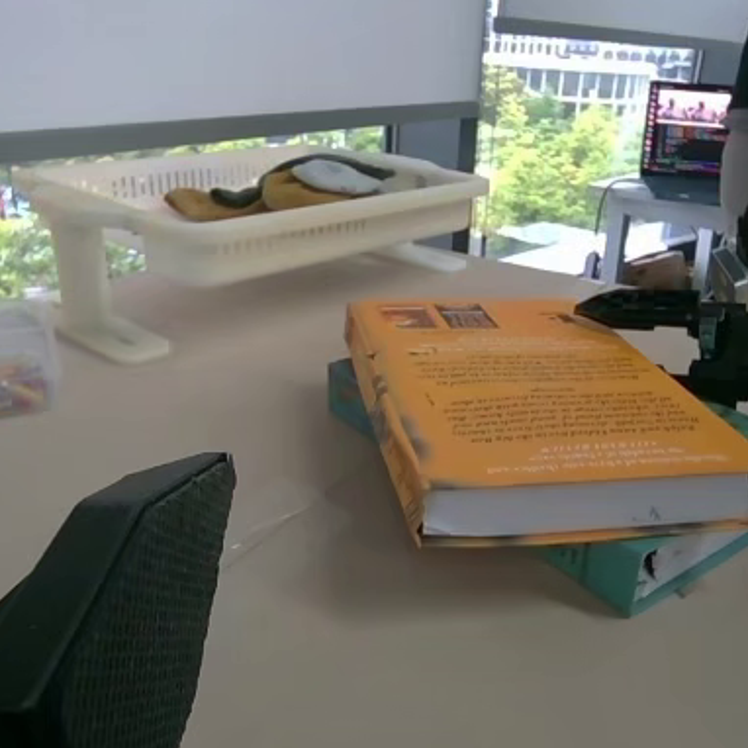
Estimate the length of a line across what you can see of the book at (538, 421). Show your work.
True size ≈ 16.5 cm
Edge pixels: (372, 424), (720, 419)
Size in pixels = √((720 − 372)² + (424 − 419)²) = 348 px
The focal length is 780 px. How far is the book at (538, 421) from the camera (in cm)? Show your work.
Depth = focal length × true size ÷ size in pixels = 780 × 16.5 ÷ 348 = 37.0 cm
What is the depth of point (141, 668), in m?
0.07
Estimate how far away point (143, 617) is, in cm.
7.3
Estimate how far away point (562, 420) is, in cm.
35.6
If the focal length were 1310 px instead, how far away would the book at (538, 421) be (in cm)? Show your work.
Depth = focal length × true size ÷ size in pixels = 1310 × 16.5 ÷ 348 = 62.1 cm
